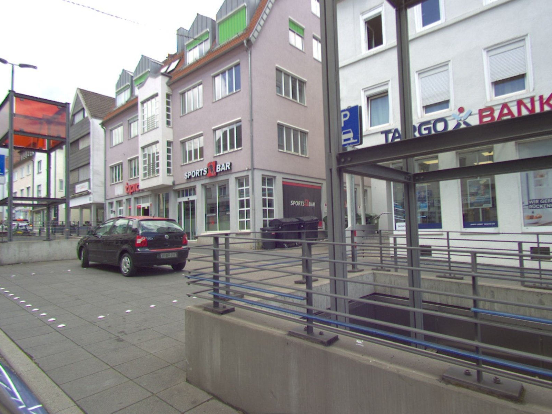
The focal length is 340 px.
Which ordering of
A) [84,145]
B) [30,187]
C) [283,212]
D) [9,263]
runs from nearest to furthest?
[9,263]
[283,212]
[84,145]
[30,187]

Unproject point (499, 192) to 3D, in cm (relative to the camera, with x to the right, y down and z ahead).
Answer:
(650, -40, 995)

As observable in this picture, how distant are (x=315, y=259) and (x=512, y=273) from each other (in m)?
5.95

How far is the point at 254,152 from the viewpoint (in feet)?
55.7

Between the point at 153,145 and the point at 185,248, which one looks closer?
the point at 185,248

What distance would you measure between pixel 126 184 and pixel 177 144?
23.5 ft

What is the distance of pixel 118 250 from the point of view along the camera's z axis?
8480 mm

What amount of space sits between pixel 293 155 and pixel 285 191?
2094 mm

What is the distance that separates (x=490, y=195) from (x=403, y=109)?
7825 mm

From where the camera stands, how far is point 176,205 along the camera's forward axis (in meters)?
22.1

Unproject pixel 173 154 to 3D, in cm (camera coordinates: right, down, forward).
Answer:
(-654, -326, 2191)

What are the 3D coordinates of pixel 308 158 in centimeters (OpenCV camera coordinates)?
(195, -277, 2028)

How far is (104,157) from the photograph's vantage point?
28951mm

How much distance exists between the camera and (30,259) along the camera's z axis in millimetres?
10900

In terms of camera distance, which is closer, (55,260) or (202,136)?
(55,260)

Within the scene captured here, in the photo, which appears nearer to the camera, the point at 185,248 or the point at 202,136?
the point at 185,248

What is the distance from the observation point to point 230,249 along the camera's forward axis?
17.0m

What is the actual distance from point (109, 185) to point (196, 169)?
1217 cm

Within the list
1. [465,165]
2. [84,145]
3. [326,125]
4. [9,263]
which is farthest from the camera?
[84,145]

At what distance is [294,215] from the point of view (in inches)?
750

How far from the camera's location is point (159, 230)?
872 cm

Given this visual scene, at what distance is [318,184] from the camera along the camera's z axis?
21.0 metres

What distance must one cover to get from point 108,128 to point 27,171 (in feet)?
83.0
